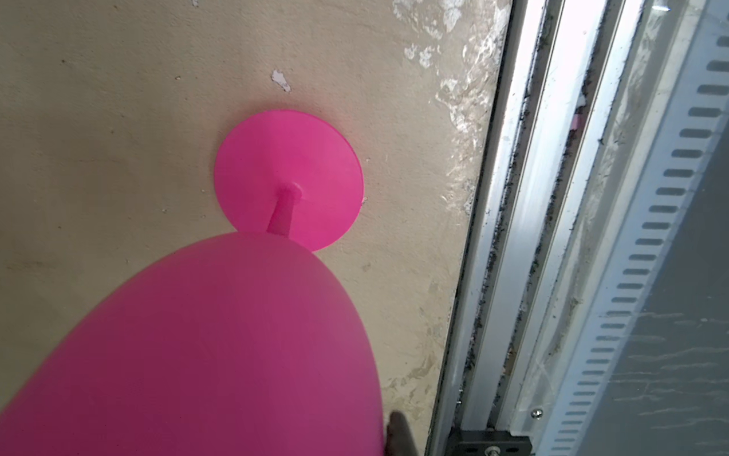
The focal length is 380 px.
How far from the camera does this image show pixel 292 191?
0.204 metres

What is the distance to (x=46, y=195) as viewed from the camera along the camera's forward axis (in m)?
0.215

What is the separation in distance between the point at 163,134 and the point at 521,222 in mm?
206

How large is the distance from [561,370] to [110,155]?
1.068 feet

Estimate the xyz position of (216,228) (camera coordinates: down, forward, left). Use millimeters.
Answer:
(0, 228, 85)

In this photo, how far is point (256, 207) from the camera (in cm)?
21.0

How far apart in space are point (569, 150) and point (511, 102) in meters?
0.051

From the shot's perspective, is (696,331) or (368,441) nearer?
(368,441)

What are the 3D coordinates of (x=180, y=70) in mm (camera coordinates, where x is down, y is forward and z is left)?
(-71, 187, 88)

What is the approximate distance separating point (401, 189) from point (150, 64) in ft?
0.447

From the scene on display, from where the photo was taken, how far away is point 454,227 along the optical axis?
230 millimetres

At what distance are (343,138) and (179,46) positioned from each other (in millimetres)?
85

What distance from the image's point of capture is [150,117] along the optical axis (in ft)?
0.647

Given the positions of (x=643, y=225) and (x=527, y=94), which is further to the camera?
(x=643, y=225)

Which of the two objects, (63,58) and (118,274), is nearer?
(63,58)

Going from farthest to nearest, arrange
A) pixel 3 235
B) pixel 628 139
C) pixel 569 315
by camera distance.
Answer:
pixel 569 315 > pixel 3 235 > pixel 628 139

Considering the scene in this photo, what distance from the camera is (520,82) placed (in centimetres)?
19.3

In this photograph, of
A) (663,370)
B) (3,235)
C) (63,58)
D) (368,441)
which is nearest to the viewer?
(368,441)

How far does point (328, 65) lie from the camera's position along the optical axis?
18.7 cm

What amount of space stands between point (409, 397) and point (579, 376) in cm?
13.3

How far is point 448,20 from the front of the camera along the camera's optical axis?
17.8 cm

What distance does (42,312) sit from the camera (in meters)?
0.252

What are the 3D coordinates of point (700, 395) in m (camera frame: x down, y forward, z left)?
(0.129, 0.307, -0.277)
